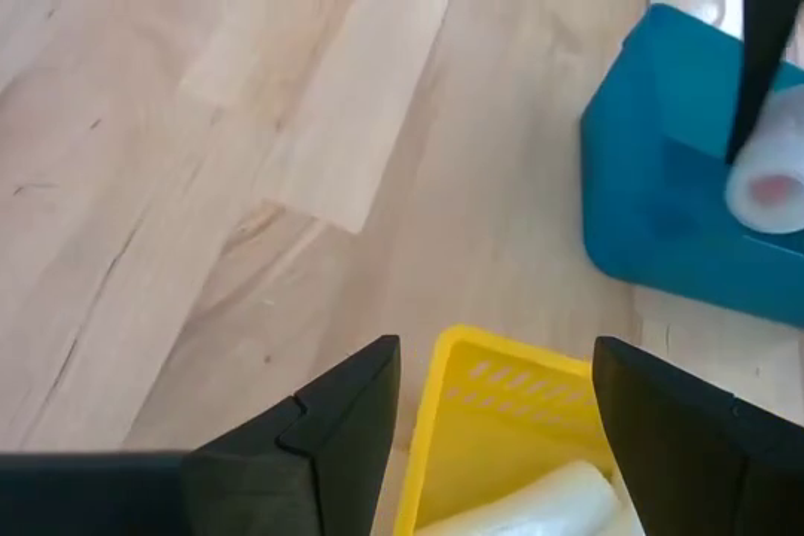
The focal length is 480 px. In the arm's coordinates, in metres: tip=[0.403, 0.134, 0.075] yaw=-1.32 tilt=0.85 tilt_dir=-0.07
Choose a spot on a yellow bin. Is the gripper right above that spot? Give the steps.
Yellow bin: pixel (480, 402)
Spot straight below the gripper: (412, 410)
Error right in the image: about 0.022 m
Error up in the image: about 0.001 m
Image right, in the arm's axes = (cos(yaw), sin(yaw)) = (cos(-1.32), sin(-1.32)) = (0.248, -0.969)
Image up, in the arm's axes = (-sin(yaw), cos(yaw)) = (0.969, 0.248)
Move = error right * image right + error up * image up = 0.022 * (0.248, -0.969) + 0.001 * (0.969, 0.248) = (0.006, -0.021) m
Target = tip + move = (0.403, 0.134) + (0.006, -0.021) = (0.409, 0.113) m
Distance to move = sqrt(0.006^2 + (-0.021)^2) = 0.022 m
Lined up (within 0.02 m)? 0.022 >= 0.02, so no
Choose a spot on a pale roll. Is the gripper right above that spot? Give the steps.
Pale roll: pixel (532, 503)
Spot straight below the gripper: (412, 410)
Error right in the image: about 0.037 m
Error up in the image: about -0.032 m
Image right, in the arm's axes = (cos(yaw), sin(yaw)) = (cos(-1.32), sin(-1.32)) = (0.248, -0.969)
Image up, in the arm's axes = (-sin(yaw), cos(yaw)) = (0.969, 0.248)
Move = error right * image right + error up * image up = 0.037 * (0.248, -0.969) + (-0.032) * (0.969, 0.248) = (-0.022, -0.044) m
Target = tip + move = (0.403, 0.134) + (-0.022, -0.044) = (0.381, 0.090) m
Distance to move = sqrt((-0.022)^2 + (-0.044)^2) = 0.049 m
Lined up (within 0.02 m)? 0.049 >= 0.02, so no
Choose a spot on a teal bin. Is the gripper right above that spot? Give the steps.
Teal bin: pixel (688, 210)
Spot straight below the gripper: (412, 410)
Error right in the image: about 0.090 m
Error up in the image: about 0.070 m
Image right, in the arm's axes = (cos(yaw), sin(yaw)) = (cos(-1.32), sin(-1.32)) = (0.248, -0.969)
Image up, in the arm's axes = (-sin(yaw), cos(yaw)) = (0.969, 0.248)
Move = error right * image right + error up * image up = 0.090 * (0.248, -0.969) + 0.070 * (0.969, 0.248) = (0.090, -0.070) m
Target = tip + move = (0.403, 0.134) + (0.090, -0.070) = (0.493, 0.064) m
Distance to move = sqrt(0.090^2 + (-0.070)^2) = 0.114 m
Lined up (within 0.02 m)? 0.114 >= 0.02, so no
